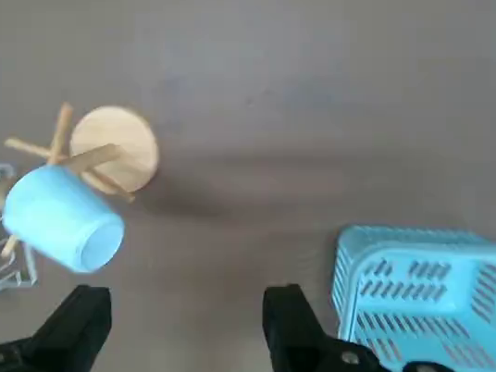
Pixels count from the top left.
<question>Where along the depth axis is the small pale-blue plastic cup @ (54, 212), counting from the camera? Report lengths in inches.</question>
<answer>Somewhere near 11.7 inches.</answer>
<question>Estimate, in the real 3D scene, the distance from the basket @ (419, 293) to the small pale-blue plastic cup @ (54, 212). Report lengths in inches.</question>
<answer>About 24.7 inches, straight-line.</answer>
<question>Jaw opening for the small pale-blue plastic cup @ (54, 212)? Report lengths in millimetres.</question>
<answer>Close to 68 millimetres.</answer>
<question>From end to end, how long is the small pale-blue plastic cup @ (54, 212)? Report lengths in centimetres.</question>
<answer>Around 10.5 centimetres long.</answer>
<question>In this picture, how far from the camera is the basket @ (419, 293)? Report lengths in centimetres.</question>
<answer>Somewhere near 63.1 centimetres.</answer>
